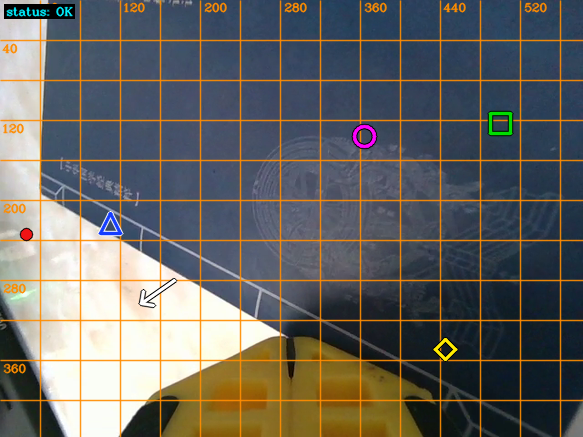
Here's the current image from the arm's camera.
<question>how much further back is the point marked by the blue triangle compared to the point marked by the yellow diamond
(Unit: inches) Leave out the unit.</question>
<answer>2.1</answer>
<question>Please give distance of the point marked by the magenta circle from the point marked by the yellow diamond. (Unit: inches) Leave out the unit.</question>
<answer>1.8</answer>
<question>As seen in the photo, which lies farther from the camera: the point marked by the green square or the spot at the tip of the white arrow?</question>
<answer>spot at the tip of the white arrow</answer>
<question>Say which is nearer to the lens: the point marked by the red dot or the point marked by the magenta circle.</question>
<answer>point marked by the magenta circle</answer>
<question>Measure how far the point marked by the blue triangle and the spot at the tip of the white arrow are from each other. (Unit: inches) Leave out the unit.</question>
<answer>1.3</answer>
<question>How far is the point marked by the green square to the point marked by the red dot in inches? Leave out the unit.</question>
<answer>8.2</answer>
